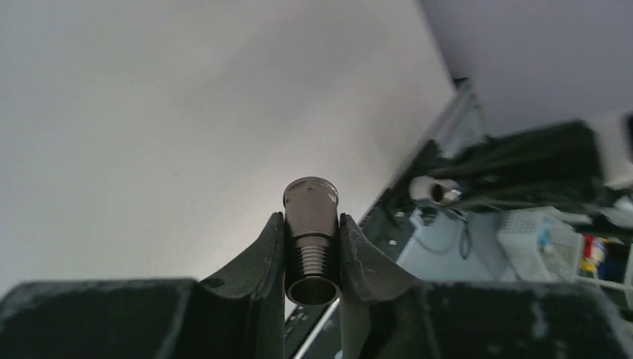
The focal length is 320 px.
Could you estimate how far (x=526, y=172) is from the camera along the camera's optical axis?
27.7cm

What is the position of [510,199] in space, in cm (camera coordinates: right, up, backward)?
(16.3, -1.6, -27.0)

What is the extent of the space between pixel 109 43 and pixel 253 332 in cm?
38.7

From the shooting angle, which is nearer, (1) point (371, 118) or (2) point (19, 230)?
(2) point (19, 230)

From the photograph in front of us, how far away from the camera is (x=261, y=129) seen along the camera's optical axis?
17.48 inches

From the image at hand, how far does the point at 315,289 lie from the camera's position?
117mm

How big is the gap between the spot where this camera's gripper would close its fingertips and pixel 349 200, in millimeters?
396

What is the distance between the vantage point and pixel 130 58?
1.145ft

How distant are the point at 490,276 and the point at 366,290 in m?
0.910

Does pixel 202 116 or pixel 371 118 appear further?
pixel 371 118

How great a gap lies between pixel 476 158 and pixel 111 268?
0.381m

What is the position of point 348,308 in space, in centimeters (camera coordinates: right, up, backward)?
(0.9, -3.8, -9.6)

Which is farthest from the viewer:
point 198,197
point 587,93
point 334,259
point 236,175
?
point 587,93

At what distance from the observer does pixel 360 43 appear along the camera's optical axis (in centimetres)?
55.7

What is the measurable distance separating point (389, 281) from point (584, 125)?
27.2 centimetres

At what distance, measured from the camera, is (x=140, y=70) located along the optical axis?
355mm

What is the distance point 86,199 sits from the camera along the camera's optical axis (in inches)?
12.85

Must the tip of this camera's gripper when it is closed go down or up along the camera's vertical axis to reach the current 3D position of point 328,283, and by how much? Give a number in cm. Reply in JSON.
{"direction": "down", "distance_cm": 2.0}

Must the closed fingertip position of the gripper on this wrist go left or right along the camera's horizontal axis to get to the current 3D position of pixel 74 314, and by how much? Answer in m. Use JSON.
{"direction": "left", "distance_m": 0.023}

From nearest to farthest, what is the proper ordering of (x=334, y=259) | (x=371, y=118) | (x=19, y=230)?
(x=334, y=259), (x=19, y=230), (x=371, y=118)

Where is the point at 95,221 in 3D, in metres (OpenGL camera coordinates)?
(-0.232, -0.042, -0.331)

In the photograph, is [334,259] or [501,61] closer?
[334,259]

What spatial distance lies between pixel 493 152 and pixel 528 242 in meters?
0.632

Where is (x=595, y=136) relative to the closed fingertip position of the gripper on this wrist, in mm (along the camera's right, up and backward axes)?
(219, 52, -100)

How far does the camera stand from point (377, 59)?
22.87 inches

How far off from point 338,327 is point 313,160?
0.274 metres

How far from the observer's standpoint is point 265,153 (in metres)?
0.447
